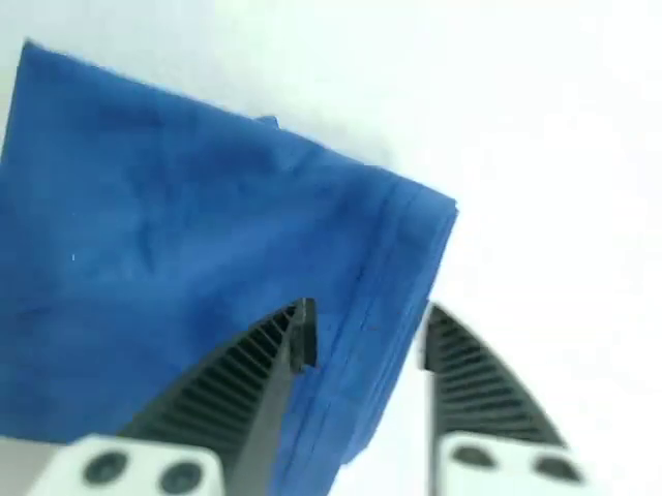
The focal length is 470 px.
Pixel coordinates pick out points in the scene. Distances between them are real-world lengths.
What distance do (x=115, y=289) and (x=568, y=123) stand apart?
0.18m

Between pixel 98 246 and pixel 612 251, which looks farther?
pixel 612 251

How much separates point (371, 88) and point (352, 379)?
10.8cm

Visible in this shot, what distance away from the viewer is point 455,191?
18.6 cm

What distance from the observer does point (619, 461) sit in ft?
0.70

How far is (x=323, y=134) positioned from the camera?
182 mm

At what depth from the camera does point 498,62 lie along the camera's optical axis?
0.575 feet

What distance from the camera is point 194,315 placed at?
160 mm

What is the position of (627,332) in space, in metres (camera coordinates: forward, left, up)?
(0.199, -0.121, -0.036)

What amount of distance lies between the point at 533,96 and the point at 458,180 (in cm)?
4.1

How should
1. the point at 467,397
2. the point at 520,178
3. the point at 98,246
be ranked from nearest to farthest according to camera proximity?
the point at 467,397
the point at 98,246
the point at 520,178

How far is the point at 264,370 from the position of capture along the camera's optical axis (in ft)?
0.34

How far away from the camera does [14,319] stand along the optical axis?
0.505ft

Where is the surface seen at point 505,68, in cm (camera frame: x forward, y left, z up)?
(17.6, -6.1, 6.7)

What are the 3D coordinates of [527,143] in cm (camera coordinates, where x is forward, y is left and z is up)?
(18.2, -7.2, 4.1)

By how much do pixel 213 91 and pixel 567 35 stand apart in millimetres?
134

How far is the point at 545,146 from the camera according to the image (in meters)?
0.18

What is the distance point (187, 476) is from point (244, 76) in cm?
14.6

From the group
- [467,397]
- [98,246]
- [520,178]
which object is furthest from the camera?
[520,178]

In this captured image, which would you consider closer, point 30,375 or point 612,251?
point 30,375

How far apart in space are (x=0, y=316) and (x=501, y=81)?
19.4 centimetres

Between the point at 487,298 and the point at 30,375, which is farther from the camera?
the point at 487,298

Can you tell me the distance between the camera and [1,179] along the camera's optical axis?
0.478ft
